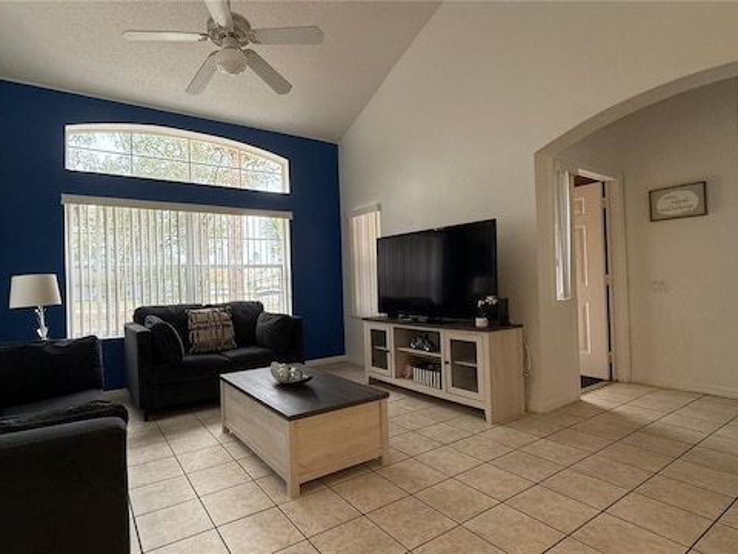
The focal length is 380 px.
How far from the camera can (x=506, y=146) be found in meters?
3.45

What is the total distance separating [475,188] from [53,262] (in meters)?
4.08

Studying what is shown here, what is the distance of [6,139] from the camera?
10.2 ft

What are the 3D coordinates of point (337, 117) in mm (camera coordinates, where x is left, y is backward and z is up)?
(443, -4933, 2056)

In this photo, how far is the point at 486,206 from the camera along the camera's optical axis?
361 centimetres

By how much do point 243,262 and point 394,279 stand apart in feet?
6.24

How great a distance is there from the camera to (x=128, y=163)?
3817 millimetres

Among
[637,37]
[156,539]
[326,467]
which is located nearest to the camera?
[156,539]

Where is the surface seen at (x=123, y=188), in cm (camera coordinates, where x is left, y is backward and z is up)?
(260, -373, 93)

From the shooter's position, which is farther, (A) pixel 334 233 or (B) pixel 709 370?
(A) pixel 334 233

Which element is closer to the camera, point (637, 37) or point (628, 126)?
point (637, 37)

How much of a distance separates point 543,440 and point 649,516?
85cm

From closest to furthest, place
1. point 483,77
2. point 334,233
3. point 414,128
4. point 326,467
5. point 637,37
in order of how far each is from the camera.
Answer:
point 326,467 < point 637,37 < point 483,77 < point 414,128 < point 334,233

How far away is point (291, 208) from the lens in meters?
4.97

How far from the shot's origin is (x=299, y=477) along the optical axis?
202cm

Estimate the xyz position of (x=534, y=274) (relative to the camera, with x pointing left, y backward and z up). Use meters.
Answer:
(-1.32, -3.34, 0.02)

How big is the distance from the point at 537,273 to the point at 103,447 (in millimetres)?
3156

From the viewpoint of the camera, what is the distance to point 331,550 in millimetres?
1610

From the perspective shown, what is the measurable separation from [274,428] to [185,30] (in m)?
3.24

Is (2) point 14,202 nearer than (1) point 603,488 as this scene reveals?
No

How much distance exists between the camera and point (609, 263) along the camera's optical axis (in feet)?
14.4

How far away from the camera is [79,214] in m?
3.49

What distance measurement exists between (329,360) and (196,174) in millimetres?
2934
